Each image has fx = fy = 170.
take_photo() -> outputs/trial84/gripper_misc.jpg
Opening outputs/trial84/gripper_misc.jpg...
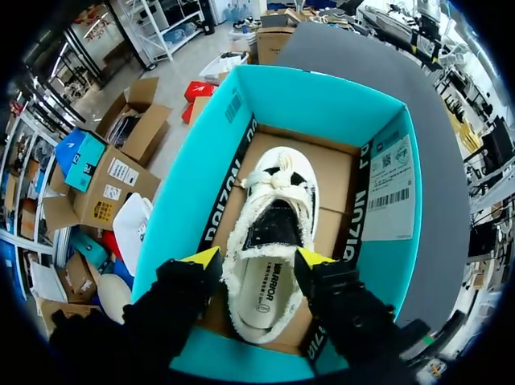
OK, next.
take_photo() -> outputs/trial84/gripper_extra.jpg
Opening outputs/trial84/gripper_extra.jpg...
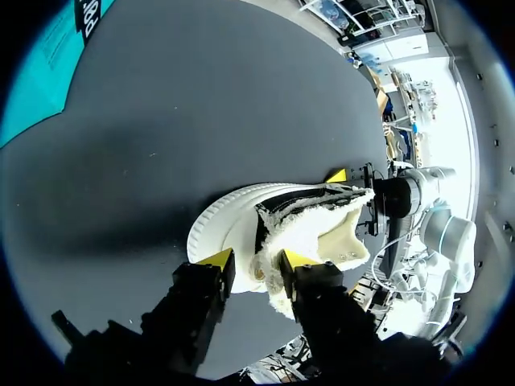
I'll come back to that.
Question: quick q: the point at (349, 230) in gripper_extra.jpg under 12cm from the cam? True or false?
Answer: False.

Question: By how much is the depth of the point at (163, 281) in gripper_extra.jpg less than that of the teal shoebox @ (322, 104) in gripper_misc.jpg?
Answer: 5.4cm.

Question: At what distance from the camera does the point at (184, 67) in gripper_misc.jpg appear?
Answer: 170.5cm.

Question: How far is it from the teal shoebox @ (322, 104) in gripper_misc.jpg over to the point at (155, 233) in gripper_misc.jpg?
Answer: 23.0cm.

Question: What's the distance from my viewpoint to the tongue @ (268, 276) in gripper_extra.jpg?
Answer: 10.8cm.

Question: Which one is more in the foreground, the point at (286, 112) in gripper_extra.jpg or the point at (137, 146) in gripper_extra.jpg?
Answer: The point at (137, 146) in gripper_extra.jpg.

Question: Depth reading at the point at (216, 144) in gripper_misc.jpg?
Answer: 17.5cm.

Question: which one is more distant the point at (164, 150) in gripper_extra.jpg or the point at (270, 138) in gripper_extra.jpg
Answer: The point at (270, 138) in gripper_extra.jpg.

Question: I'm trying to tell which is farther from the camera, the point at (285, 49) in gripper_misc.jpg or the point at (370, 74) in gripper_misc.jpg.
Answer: The point at (285, 49) in gripper_misc.jpg.

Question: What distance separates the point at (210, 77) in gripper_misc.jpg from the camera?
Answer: 113.5cm.

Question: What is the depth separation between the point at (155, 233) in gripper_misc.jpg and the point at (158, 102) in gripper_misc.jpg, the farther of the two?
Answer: 139.2cm.

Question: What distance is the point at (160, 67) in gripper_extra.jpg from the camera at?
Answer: 12.1cm.

